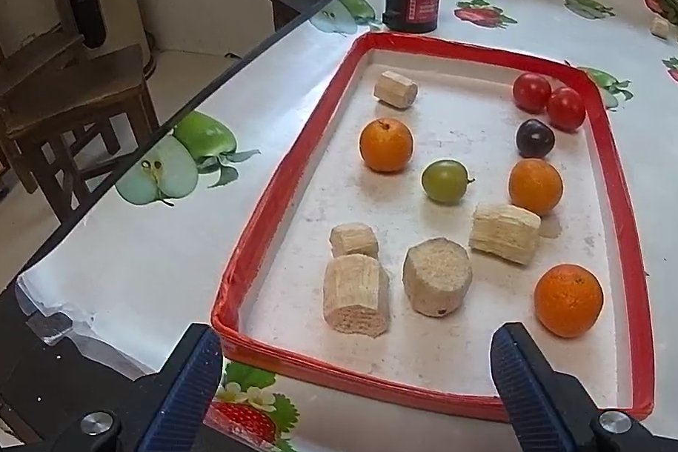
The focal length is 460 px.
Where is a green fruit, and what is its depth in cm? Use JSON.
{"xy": [445, 180], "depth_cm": 26.3}
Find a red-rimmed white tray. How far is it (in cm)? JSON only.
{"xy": [429, 364], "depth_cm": 20.3}
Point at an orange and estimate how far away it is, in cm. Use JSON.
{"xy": [569, 297], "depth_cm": 19.5}
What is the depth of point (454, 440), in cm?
17.6
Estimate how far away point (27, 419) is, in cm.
16.7
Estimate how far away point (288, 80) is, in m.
0.360
